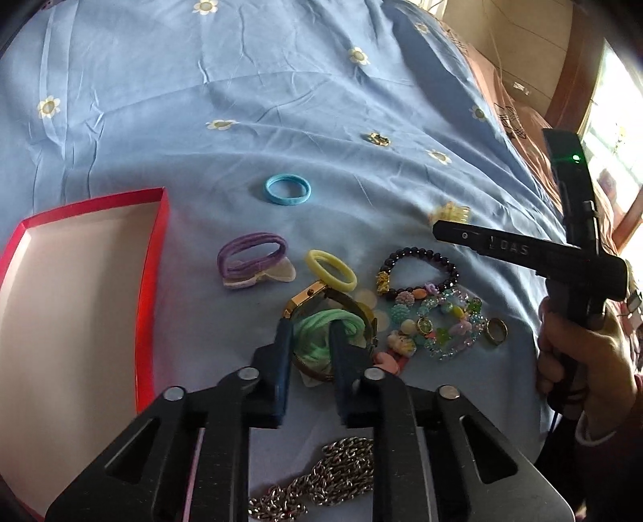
How much farther away does the spot at pixel <418, 232> sit than the spot at pixel <133, 384> in centimeters?
Answer: 10.7
50 centimeters — is the spot at pixel <310, 204> closer than that to the camera? (Y/N)
Answer: Y
Depth-wise, the spot at pixel <379, 441> or the spot at pixel <276, 202>: which comes first?
Answer: spot at pixel <379, 441>
